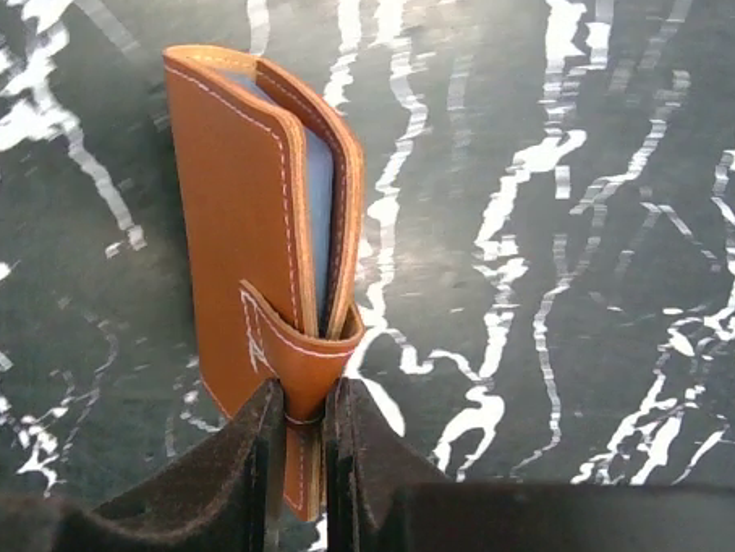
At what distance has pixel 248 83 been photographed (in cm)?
14.8

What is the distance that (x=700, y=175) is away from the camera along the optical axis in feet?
0.773

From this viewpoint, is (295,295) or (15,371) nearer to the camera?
(295,295)

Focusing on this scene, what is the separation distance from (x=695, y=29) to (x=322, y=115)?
154mm

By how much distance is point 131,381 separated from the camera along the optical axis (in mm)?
213

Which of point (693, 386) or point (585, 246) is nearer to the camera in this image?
point (585, 246)

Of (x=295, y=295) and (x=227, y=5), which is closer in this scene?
(x=295, y=295)

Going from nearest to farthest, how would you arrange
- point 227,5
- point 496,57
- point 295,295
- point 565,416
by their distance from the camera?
point 295,295
point 227,5
point 496,57
point 565,416

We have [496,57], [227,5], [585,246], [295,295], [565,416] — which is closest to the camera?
[295,295]

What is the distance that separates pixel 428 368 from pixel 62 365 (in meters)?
0.128

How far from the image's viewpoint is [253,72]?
6.00 inches

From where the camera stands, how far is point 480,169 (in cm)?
21.7

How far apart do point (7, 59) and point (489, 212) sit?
15.5cm

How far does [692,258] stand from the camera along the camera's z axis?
0.806 feet

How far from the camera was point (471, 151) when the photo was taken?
21.4 cm

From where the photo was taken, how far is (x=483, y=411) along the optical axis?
0.247 meters

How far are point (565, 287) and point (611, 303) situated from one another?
21 millimetres

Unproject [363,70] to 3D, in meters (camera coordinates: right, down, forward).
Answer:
(-0.001, -0.063, 0.199)

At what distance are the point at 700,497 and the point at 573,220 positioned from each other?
206 millimetres

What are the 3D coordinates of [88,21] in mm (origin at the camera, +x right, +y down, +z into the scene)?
(-78, -71, 179)

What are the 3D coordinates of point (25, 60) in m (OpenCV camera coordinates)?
(-0.096, -0.060, 0.178)

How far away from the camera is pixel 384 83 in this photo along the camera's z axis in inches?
7.94

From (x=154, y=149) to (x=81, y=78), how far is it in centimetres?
2.7
